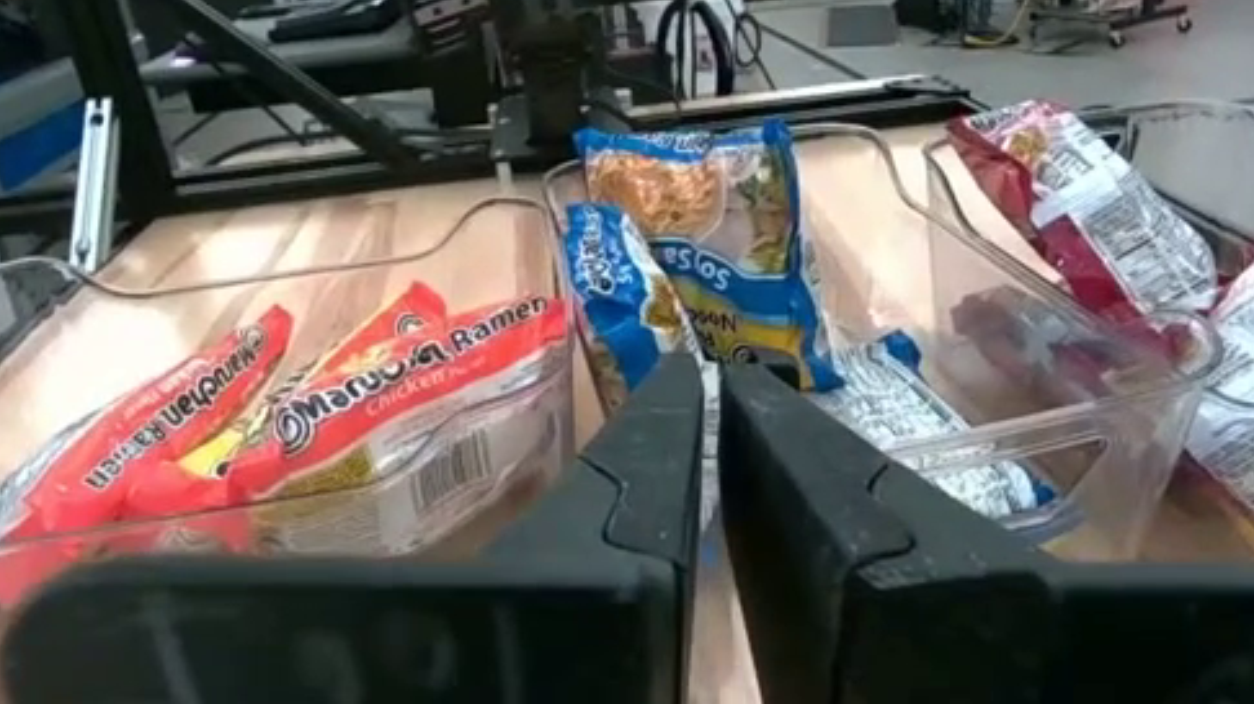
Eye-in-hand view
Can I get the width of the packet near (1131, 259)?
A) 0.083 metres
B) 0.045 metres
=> B
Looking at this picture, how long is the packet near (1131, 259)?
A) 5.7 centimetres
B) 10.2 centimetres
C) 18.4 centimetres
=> B
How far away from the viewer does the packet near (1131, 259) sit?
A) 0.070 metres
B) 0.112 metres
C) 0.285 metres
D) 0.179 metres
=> C
